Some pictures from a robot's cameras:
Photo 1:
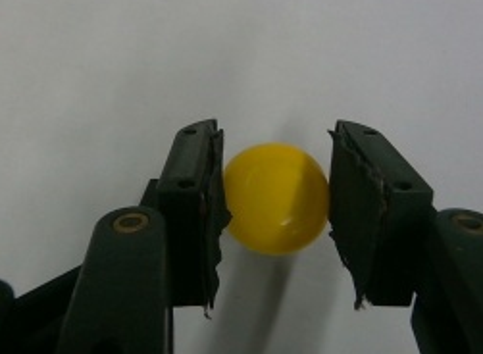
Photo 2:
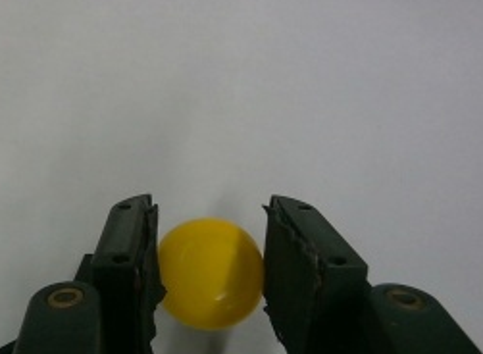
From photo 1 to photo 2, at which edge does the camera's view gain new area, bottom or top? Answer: top
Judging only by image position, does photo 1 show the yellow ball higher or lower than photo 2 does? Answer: higher
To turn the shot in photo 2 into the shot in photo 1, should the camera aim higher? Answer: no
